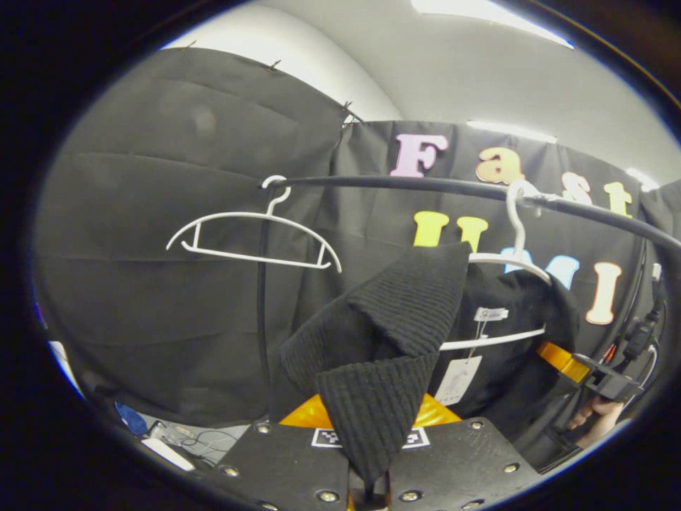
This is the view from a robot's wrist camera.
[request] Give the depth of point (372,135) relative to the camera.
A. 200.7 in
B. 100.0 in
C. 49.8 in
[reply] C
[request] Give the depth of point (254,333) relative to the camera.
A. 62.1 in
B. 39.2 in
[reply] B
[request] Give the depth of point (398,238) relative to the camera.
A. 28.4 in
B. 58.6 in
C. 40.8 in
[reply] C
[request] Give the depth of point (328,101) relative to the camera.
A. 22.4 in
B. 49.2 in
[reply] B
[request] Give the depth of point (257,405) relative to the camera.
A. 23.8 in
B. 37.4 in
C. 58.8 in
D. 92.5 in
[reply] B
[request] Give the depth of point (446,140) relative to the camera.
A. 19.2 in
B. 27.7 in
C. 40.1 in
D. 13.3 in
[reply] C
